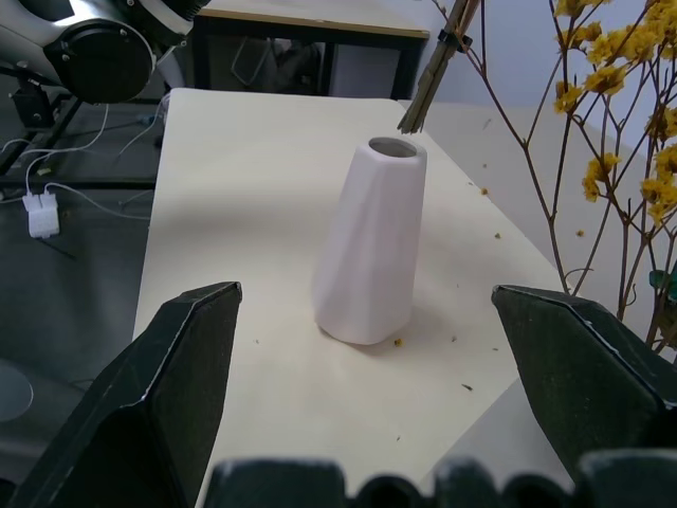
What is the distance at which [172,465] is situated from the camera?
0.062 metres

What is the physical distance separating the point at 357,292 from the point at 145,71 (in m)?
0.229

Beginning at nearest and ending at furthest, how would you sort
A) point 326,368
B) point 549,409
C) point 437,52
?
1. point 549,409
2. point 437,52
3. point 326,368

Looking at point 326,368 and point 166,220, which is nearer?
point 326,368

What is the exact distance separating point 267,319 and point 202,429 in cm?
24.6

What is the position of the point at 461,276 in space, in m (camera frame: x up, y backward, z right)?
(-0.022, -0.394, 0.121)

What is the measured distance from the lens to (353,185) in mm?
258

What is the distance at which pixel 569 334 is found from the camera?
74 mm

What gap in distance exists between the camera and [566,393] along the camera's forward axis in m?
0.075

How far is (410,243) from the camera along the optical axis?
274mm

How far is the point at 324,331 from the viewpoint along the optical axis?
12.44 inches

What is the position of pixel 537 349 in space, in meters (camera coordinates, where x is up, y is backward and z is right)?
(-0.020, -0.084, 0.041)

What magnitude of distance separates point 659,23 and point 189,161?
46.0 centimetres

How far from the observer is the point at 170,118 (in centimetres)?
59.1

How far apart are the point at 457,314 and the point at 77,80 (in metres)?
0.342

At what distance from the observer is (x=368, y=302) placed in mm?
284

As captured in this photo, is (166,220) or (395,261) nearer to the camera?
(395,261)

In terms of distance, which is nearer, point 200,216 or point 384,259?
point 384,259

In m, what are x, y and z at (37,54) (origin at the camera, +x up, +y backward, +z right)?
(0.134, -0.278, -0.200)

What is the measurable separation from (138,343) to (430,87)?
216 mm

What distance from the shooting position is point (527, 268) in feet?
1.378

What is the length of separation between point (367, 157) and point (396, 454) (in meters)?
0.179

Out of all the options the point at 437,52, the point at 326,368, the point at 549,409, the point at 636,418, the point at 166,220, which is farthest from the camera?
the point at 166,220
